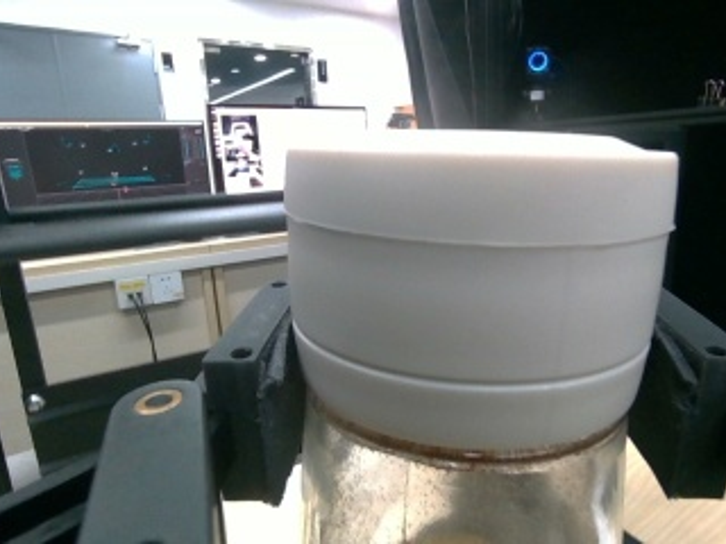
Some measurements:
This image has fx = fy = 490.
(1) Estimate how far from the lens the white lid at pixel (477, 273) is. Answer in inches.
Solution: 2.3 inches
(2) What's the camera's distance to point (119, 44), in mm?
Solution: 3130 millimetres
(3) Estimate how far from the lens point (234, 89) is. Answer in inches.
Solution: 138.1 inches
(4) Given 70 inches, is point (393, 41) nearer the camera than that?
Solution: no
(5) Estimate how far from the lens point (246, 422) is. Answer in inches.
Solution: 2.9 inches
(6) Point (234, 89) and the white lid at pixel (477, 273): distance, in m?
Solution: 3.782 metres
